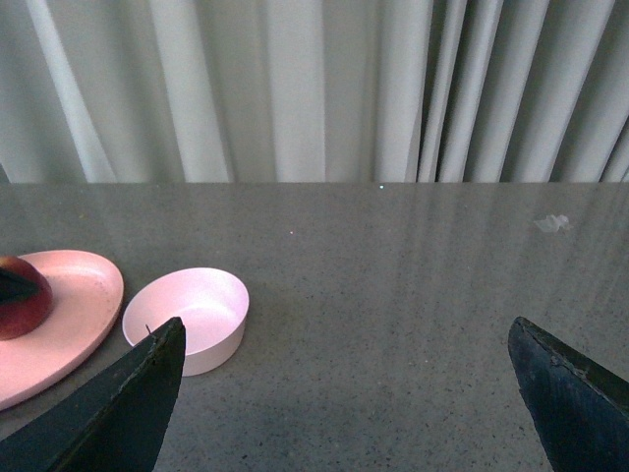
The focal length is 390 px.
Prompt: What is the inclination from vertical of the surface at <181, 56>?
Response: 5 deg

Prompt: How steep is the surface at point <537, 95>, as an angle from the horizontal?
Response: 86 deg

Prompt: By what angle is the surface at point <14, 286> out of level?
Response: 73 deg

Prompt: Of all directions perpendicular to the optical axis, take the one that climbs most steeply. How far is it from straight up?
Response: 32 deg

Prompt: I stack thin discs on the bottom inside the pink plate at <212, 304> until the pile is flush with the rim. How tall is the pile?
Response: 0.038 meters

